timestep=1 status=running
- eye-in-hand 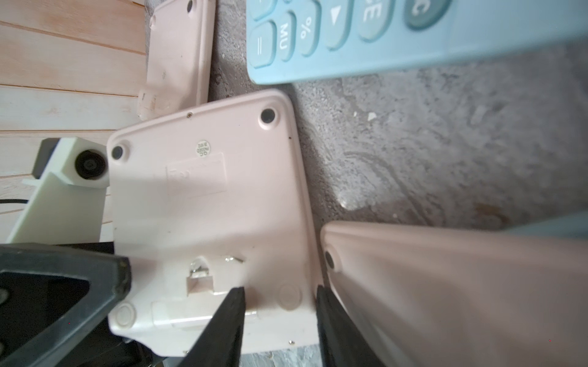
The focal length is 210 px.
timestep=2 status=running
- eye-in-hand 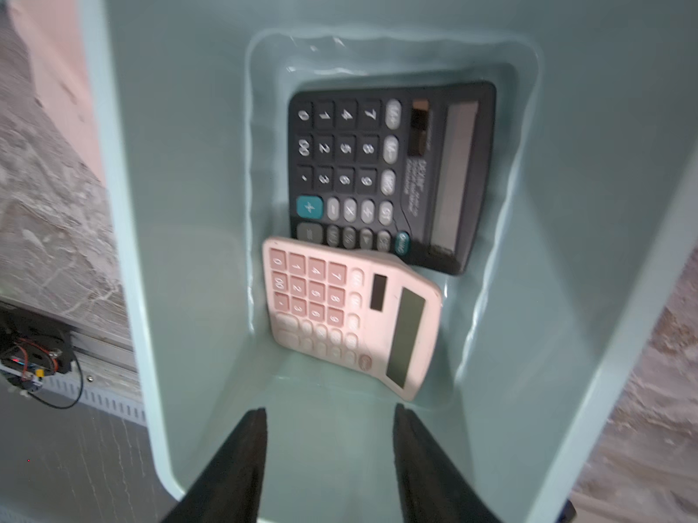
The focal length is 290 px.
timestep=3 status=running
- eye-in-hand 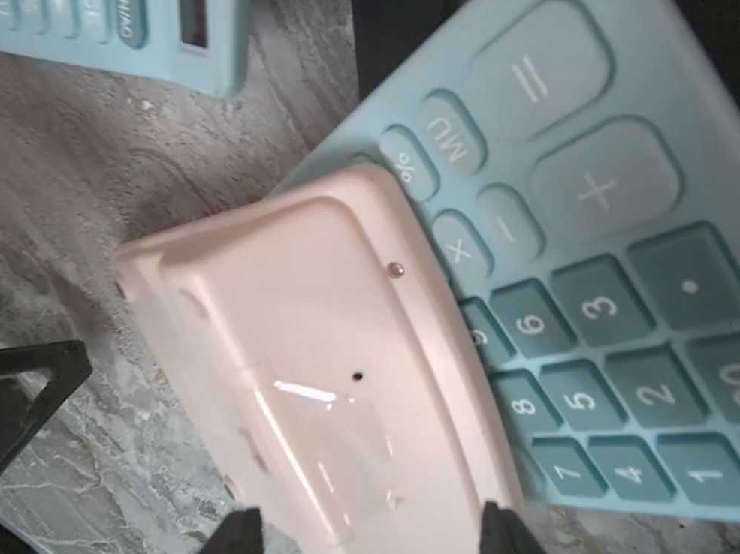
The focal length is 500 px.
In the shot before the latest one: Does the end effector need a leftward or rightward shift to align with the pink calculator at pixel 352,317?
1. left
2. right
2. right
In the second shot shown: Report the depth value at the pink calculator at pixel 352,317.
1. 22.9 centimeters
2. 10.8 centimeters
1. 22.9 centimeters
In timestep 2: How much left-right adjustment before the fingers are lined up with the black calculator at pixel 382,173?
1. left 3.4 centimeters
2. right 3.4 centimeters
2. right 3.4 centimeters
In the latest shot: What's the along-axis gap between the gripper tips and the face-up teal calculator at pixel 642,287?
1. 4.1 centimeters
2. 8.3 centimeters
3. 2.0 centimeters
3. 2.0 centimeters
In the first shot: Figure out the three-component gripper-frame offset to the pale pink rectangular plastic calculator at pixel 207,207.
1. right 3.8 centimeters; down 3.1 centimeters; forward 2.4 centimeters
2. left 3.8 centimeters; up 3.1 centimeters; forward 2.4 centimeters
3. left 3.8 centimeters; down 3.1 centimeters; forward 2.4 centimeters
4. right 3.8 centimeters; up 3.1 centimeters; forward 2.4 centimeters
2. left 3.8 centimeters; up 3.1 centimeters; forward 2.4 centimeters
